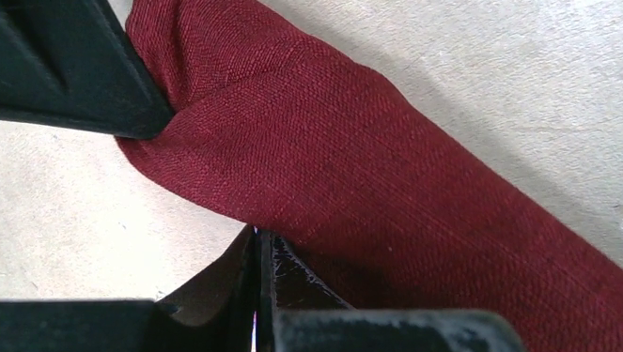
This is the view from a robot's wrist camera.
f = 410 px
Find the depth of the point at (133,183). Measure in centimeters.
About 17.3 centimeters
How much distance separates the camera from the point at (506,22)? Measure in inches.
About 4.6 inches
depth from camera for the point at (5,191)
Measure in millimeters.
About 206 millimeters
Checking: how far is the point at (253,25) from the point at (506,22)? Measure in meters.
About 0.075 meters
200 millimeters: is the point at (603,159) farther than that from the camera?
No
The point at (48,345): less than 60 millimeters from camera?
Yes
